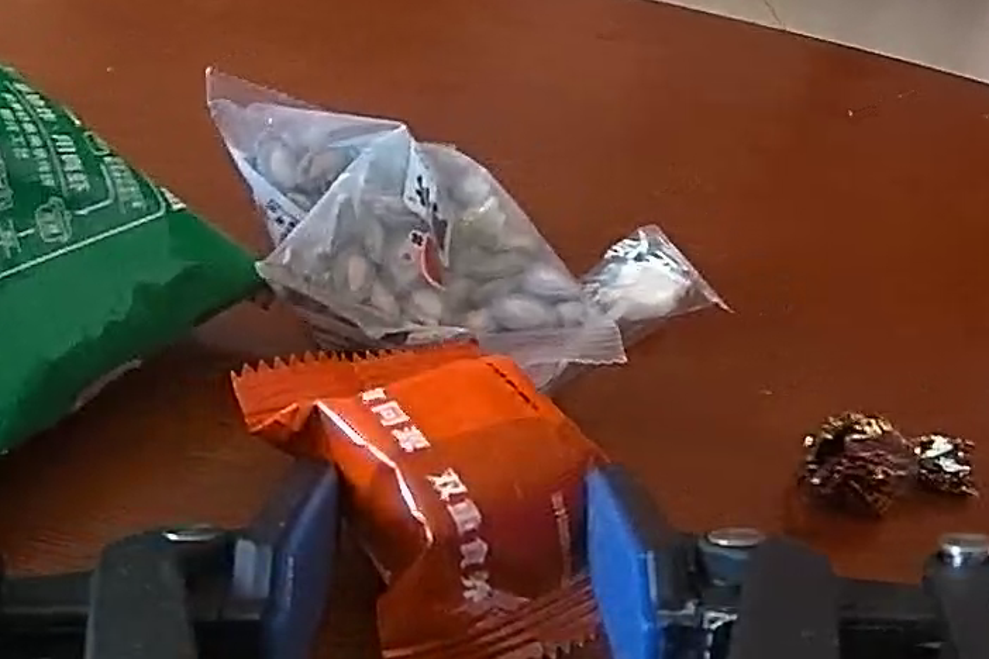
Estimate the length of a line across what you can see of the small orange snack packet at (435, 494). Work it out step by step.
True size ~ 3.5 cm
Endpoints: (359, 534), (573, 423)
Apparent size = sqrt((573 - 359)**2 + (534 - 423)**2) = 241 px
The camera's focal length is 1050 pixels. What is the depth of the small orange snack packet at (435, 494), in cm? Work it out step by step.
Distance = focal length * true size / apparent size = 1050 * 3.5 / 241 = 15.2 cm
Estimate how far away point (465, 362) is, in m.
0.163
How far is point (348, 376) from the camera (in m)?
0.159
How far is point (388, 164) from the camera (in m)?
0.232
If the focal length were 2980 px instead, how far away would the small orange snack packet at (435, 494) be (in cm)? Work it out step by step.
Distance = focal length * true size / apparent size = 2980 * 3.5 / 241 = 43.3 cm
